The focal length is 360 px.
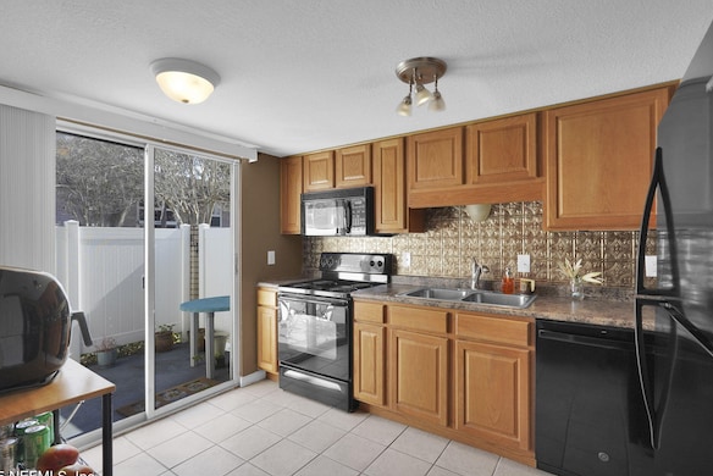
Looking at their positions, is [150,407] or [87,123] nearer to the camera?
[87,123]

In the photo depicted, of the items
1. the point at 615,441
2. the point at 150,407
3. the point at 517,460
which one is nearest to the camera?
the point at 615,441

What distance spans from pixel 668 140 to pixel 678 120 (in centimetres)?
12

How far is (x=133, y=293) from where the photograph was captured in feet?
8.94

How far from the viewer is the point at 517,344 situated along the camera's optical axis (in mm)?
2080

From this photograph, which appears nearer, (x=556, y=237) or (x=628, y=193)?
(x=628, y=193)

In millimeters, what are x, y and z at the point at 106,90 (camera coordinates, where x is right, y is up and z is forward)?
(-1384, 815, 1955)

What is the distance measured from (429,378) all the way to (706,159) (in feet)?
6.56

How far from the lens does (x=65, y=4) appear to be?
4.07ft

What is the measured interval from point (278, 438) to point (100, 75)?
2369 mm

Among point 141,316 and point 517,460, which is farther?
point 141,316

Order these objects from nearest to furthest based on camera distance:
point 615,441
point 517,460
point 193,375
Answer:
1. point 615,441
2. point 517,460
3. point 193,375

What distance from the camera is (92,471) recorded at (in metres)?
1.28

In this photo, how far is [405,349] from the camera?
2.50 m

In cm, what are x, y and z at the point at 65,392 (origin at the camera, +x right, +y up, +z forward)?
(-100, -53, 120)

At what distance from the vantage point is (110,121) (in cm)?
222

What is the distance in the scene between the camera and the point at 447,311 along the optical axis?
7.65ft

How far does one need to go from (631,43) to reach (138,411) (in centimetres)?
365

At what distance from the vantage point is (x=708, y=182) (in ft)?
2.43

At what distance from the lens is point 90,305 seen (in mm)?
2534

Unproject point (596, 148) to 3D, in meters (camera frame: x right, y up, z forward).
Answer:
(1.40, 0.52, 2.10)

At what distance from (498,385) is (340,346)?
1176 mm

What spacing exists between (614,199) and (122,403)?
3.61 m
